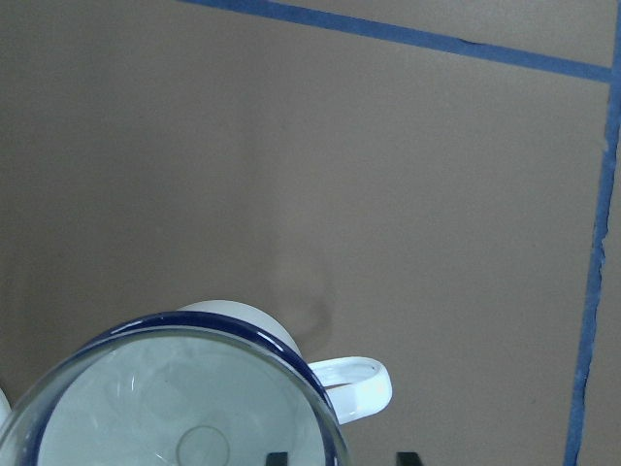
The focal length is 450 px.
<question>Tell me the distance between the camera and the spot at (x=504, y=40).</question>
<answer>26.7 cm</answer>
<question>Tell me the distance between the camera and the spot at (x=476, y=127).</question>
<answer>26.4 cm</answer>
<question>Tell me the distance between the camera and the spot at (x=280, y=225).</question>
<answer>25.4 cm</answer>
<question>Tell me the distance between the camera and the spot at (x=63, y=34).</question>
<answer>24.7 cm</answer>
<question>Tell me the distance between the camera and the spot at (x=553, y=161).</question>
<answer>26.8 cm</answer>
